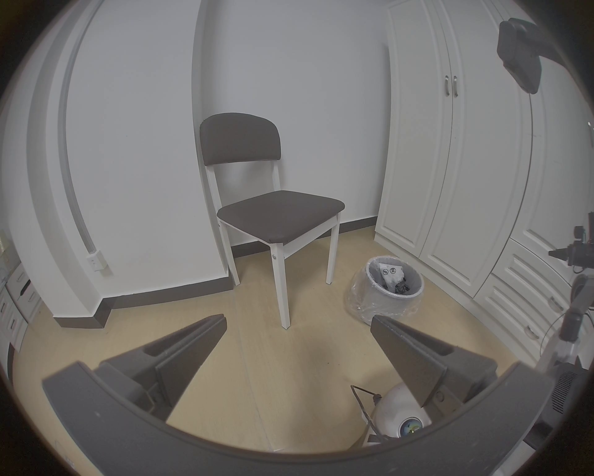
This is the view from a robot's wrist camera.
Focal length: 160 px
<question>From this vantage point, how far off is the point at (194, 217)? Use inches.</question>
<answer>Around 22.3 in</answer>
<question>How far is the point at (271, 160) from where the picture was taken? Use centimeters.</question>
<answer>Around 74.8 cm</answer>
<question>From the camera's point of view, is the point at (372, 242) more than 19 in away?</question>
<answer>Yes</answer>
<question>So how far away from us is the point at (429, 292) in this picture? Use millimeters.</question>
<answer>Around 712 mm</answer>
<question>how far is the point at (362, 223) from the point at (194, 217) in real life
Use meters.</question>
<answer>Around 1.256 m</answer>
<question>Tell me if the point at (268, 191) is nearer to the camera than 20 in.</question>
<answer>No</answer>
